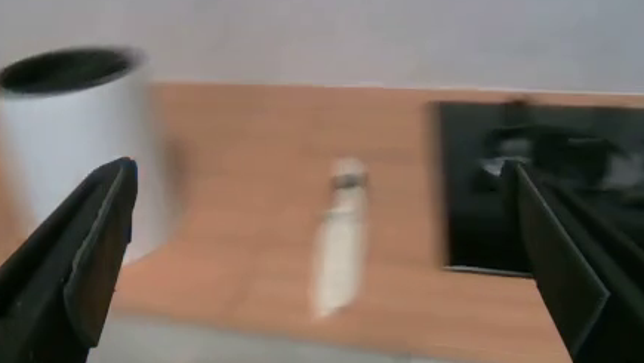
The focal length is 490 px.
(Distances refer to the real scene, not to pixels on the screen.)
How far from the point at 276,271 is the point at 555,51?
632mm

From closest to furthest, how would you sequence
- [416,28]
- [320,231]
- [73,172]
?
[73,172], [320,231], [416,28]

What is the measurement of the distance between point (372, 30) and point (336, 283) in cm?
53.7

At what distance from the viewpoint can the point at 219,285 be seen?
48.8cm

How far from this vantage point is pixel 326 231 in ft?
1.78

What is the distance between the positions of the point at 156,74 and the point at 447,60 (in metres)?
0.57

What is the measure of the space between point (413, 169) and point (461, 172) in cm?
6.1

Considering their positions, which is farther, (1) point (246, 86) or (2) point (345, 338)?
(1) point (246, 86)

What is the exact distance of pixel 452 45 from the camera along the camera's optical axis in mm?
860

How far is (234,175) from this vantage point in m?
0.66

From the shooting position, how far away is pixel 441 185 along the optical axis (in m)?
0.63

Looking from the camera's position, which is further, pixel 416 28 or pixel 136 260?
pixel 416 28

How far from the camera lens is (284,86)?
920mm

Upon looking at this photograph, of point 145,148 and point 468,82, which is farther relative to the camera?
point 468,82

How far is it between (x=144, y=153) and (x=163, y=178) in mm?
55

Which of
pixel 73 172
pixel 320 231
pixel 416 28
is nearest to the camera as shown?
pixel 73 172

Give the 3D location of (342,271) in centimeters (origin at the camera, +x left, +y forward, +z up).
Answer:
(-2.0, 49.0, -9.1)

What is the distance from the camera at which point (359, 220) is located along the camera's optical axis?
22.28 inches

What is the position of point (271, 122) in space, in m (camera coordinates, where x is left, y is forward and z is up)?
(0.084, 0.790, 0.096)

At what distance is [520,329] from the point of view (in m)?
0.45

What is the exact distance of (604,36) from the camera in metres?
0.82

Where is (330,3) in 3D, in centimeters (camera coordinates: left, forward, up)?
(-1.4, 85.1, 30.9)

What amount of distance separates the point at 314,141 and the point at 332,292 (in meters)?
0.32
